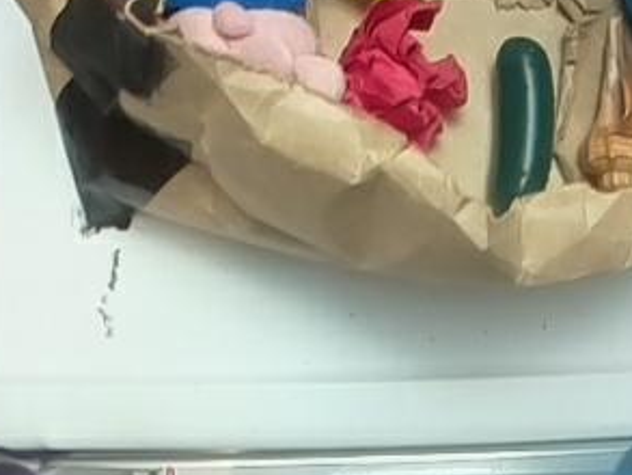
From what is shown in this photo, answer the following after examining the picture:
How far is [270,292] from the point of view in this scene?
0.292 meters

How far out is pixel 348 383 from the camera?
287mm

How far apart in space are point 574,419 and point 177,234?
178 mm

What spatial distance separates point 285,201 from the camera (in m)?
0.204

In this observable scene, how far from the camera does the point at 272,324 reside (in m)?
0.291

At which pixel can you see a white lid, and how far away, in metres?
(393, 344), 0.289 metres

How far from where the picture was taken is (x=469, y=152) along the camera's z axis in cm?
29.8

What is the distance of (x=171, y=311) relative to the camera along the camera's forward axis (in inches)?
11.50

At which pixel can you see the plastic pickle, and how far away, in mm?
(520, 121), 277 mm

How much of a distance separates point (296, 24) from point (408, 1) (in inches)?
1.66

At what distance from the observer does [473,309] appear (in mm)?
289

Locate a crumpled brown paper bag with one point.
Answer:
(309,158)

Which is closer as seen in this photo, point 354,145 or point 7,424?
point 354,145

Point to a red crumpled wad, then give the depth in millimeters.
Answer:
[404,68], 260 millimeters

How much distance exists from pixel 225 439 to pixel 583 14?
0.763ft

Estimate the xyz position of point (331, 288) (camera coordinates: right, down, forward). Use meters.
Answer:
(0.006, 0.021, 0.292)

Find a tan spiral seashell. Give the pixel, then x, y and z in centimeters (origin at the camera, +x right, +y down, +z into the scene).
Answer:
(620, 126), at (11.6, -4.3, 27.0)

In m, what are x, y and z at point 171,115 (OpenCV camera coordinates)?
(-0.041, -0.035, 0.203)

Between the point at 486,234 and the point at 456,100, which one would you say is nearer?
the point at 486,234

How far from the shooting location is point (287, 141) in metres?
0.189

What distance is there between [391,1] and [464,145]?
0.229 ft

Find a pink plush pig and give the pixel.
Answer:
[244, 35]
